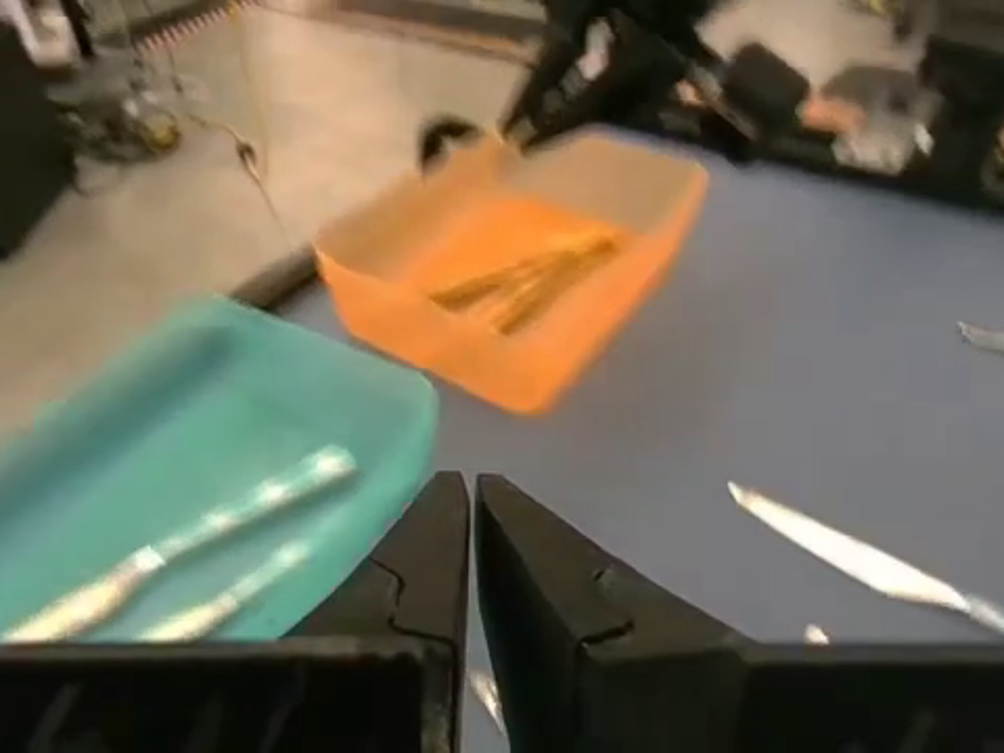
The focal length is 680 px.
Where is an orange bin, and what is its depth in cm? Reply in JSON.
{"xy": [465, 220], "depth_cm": 58.3}
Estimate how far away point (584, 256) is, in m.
0.543
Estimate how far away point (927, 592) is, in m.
0.323
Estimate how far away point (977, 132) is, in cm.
53.7
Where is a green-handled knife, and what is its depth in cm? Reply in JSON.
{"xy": [883, 572], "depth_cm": 33.4}
